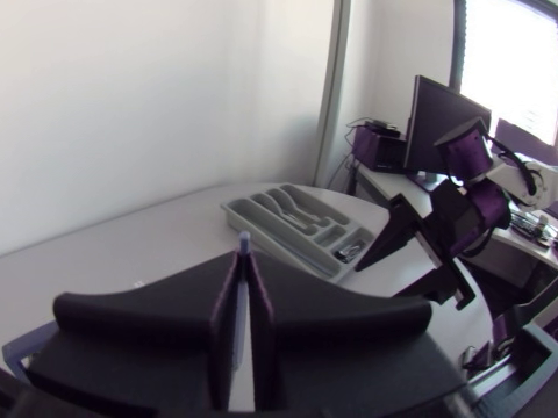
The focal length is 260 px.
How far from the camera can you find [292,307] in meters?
0.049

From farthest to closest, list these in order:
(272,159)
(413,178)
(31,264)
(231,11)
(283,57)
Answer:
(413,178) > (272,159) > (283,57) > (231,11) > (31,264)

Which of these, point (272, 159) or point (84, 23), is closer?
point (84, 23)

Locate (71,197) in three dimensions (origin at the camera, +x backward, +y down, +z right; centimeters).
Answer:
(-51.3, -1.8, -51.8)

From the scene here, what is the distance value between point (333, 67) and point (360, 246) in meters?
0.628

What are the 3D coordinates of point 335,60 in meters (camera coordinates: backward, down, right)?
(-0.834, -0.528, 0.221)

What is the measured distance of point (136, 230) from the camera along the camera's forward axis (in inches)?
23.85

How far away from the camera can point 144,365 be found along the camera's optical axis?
0.110ft

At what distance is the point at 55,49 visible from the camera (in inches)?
12.93

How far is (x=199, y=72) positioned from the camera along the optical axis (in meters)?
0.680

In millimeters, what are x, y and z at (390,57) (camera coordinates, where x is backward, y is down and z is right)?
(-1824, -1240, 988)

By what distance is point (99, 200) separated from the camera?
586 millimetres

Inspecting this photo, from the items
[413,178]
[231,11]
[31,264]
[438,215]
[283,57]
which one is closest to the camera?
[438,215]

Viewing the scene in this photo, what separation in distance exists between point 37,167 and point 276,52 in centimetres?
90.6

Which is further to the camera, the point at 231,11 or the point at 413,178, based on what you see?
the point at 413,178

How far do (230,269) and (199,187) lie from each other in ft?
2.769

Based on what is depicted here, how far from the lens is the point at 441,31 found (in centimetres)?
148.1

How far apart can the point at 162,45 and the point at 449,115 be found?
129.2 cm

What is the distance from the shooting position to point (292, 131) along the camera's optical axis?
1.202 metres

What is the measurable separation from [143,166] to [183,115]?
191 mm

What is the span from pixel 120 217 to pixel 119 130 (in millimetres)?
244

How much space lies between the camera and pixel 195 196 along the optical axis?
821 millimetres

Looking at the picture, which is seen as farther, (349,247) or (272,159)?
(272,159)
